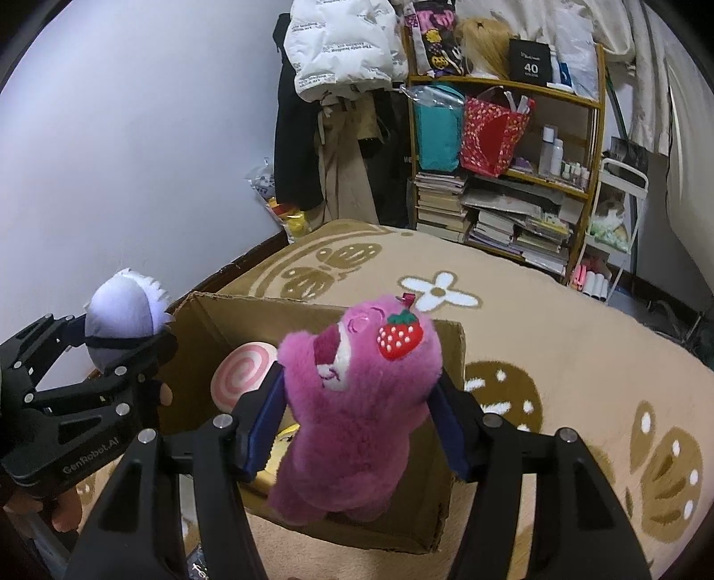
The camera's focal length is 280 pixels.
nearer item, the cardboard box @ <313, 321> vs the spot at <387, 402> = spot at <387, 402>
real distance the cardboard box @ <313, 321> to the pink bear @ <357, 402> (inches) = 4.9
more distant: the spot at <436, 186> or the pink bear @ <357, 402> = spot at <436, 186>
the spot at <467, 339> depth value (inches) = 11.6
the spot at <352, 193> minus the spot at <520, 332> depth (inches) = 30.2
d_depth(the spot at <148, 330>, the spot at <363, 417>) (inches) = 1.2
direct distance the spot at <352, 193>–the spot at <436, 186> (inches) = 13.2
